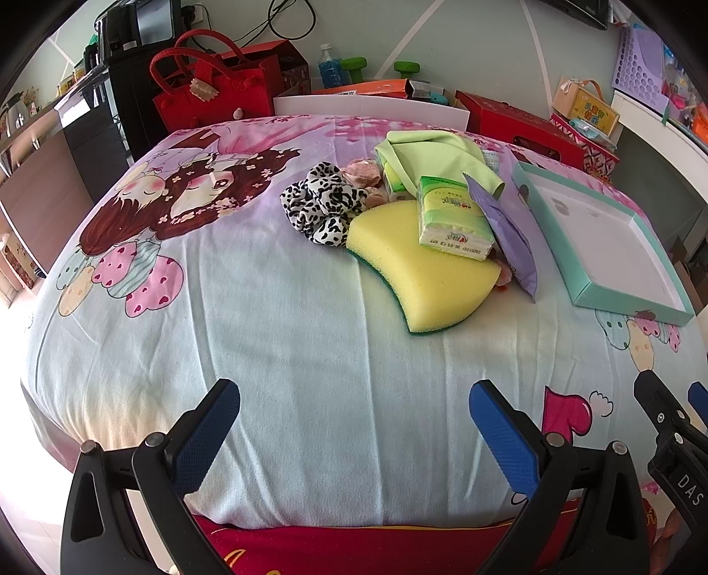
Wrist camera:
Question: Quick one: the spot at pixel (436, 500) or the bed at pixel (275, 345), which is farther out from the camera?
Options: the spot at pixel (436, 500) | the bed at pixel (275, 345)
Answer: the bed at pixel (275, 345)

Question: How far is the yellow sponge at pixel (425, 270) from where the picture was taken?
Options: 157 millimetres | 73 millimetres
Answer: 157 millimetres

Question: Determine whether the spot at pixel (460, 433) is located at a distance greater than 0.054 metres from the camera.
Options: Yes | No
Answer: Yes

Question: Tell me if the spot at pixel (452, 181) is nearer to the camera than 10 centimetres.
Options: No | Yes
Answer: No

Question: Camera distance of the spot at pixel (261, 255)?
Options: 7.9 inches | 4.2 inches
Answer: 7.9 inches

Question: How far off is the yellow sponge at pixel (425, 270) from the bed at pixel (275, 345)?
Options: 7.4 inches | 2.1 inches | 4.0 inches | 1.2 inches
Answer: 4.0 inches

